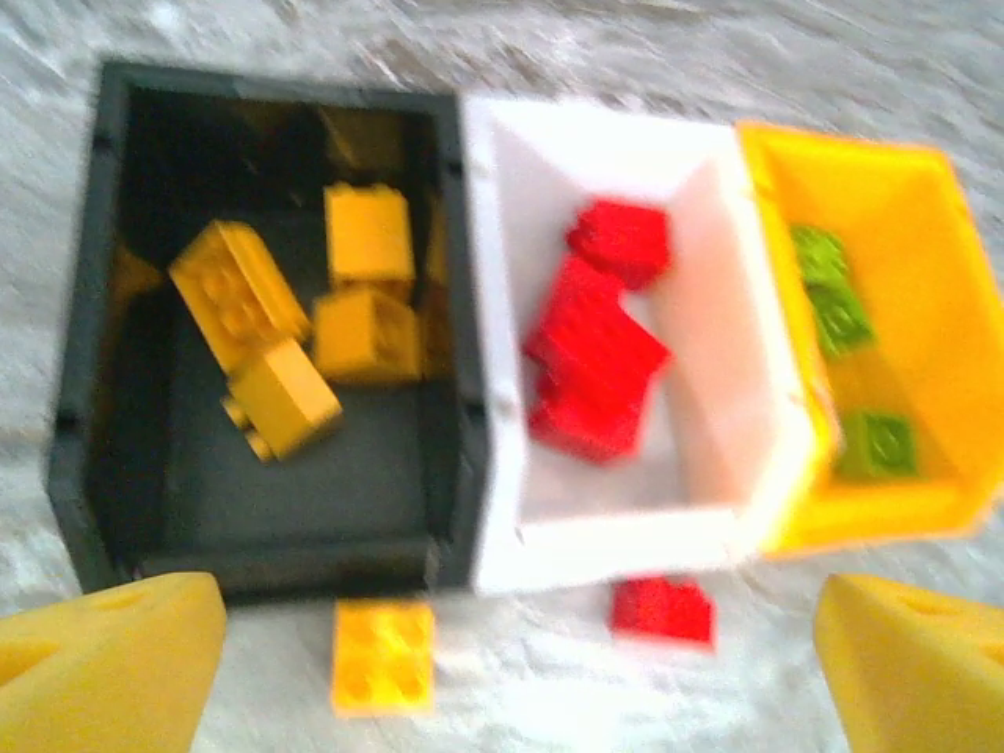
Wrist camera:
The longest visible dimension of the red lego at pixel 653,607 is 4 cm.
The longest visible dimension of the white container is 18 cm.
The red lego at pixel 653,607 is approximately 2 cm in width.
